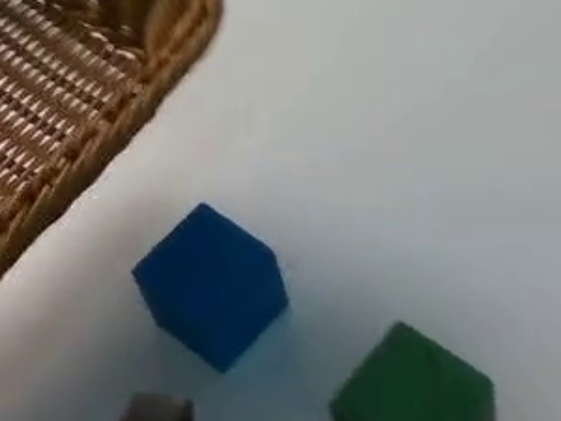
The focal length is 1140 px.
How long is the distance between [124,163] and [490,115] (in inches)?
7.95

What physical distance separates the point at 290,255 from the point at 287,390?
75mm

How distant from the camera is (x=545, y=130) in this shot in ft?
2.003

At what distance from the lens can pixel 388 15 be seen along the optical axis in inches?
26.44

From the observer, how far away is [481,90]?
631 millimetres

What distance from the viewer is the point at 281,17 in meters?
0.680

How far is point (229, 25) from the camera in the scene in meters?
0.682

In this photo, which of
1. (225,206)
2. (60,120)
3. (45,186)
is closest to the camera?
(45,186)

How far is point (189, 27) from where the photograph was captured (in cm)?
46.1

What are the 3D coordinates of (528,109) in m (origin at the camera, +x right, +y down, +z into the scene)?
(0.133, -0.055, 0.620)

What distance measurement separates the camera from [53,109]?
0.520m

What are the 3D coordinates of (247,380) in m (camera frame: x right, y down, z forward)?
(-0.016, 0.081, 0.543)

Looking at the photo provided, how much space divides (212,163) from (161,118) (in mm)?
46

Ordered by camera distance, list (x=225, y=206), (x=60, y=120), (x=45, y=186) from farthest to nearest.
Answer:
1. (x=225, y=206)
2. (x=60, y=120)
3. (x=45, y=186)

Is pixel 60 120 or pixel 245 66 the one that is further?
pixel 245 66

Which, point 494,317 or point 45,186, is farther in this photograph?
point 494,317

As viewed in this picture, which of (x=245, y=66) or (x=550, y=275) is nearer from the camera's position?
(x=550, y=275)

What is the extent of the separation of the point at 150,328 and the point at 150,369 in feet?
0.074

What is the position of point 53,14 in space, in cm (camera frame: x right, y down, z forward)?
(-11.0, -9.5, 54.3)

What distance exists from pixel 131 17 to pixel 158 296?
129mm

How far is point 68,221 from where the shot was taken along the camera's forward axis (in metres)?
0.609

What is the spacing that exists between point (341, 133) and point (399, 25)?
86 millimetres

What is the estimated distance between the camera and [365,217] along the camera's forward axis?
59.0 cm
